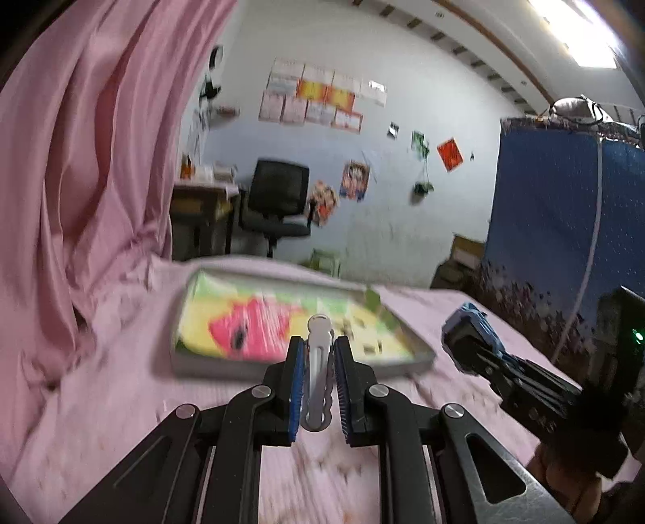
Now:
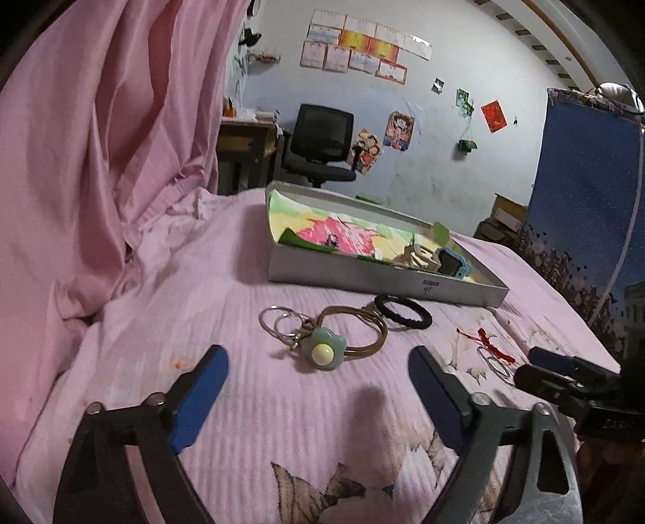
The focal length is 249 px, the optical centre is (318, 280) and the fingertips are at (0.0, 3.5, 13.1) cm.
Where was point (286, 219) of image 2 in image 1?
[206, 307]
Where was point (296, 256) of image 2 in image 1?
[193, 360]
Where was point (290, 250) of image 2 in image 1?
[186, 356]
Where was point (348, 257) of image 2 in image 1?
[238, 362]
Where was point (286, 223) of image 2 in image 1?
[204, 312]
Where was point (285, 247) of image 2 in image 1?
[180, 355]
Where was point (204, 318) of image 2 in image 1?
[119, 411]
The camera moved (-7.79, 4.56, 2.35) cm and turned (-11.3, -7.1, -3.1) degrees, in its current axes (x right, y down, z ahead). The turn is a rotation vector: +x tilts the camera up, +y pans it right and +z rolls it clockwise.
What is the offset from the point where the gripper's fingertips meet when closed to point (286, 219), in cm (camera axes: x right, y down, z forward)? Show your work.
In image 1: (206, 307)
Lens distortion: too large to triangulate
Depth: about 33.8 cm
Right of the camera: about -4.5 cm
Down from the camera: about -8.6 cm
Offset = (right, down, depth) - fingertips = (-4.5, -8.6, 33.8) - (0.0, 3.5, 13.1) = (-4.5, -12.1, 20.7) cm
Between the fingers? no
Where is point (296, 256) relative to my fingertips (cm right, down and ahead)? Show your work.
In image 1: (193, 360)
Lens distortion: too large to triangulate
Depth: about 20.0 cm
Right of the camera = (x - centre x) * depth / focal length = (296 - 318) * 20.0 / 249 = -1.8 cm
Down from the camera = (y - centre y) * depth / focal length = (256 - 280) * 20.0 / 249 = -1.9 cm
Offset = (right, down, depth) - fingertips = (-1.8, -1.9, 20.0) - (0.0, 3.5, 13.1) = (-1.8, -5.4, 6.9) cm
Between the fingers? no
